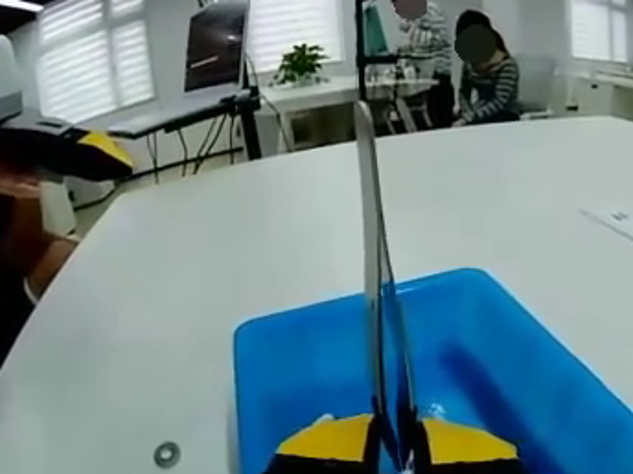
> What's the depth to pixel [455, 234]?
A) 75.8 cm
B) 49.8 cm
C) 32.8 cm
C
> Which is nearer to us in this shot, pixel [597, 180] or pixel [293, 427]?
A) pixel [597, 180]
B) pixel [293, 427]
B
> Depth of pixel [587, 425] from the viewer?
A) 10.0 cm
B) 43.7 cm
C) 4.8 cm
D) 20.9 cm
A
